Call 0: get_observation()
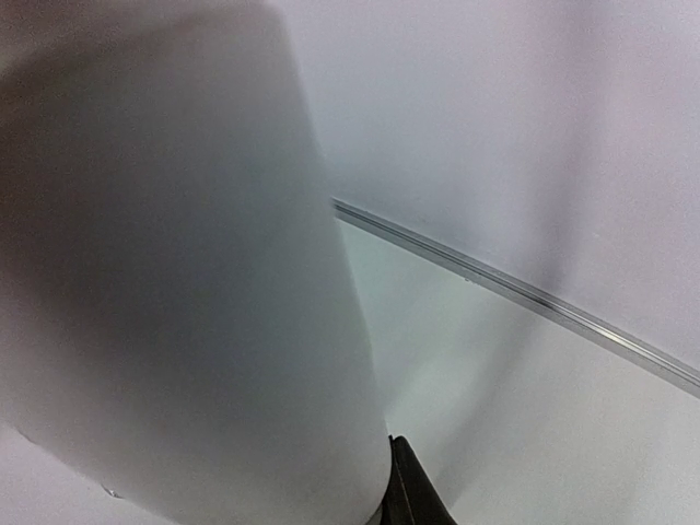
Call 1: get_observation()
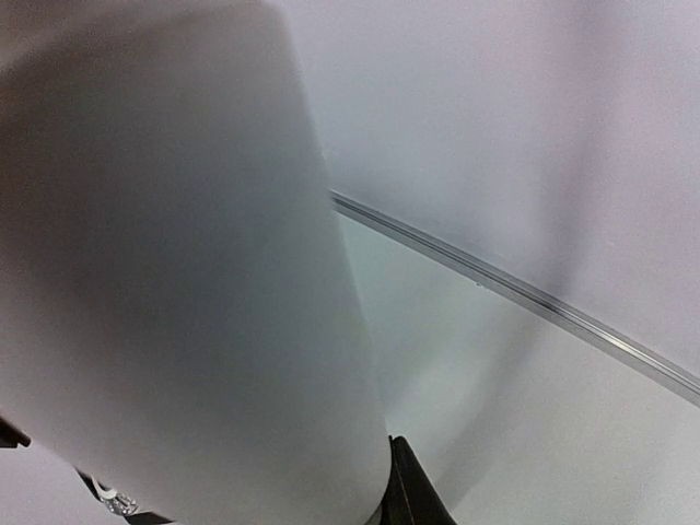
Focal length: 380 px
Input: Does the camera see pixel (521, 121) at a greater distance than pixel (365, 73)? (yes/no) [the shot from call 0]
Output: No.
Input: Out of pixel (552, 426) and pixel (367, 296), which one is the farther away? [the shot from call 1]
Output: Between pixel (552, 426) and pixel (367, 296), the one lying at greater depth is pixel (367, 296).
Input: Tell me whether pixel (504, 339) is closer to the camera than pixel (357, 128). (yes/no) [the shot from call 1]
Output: Yes.
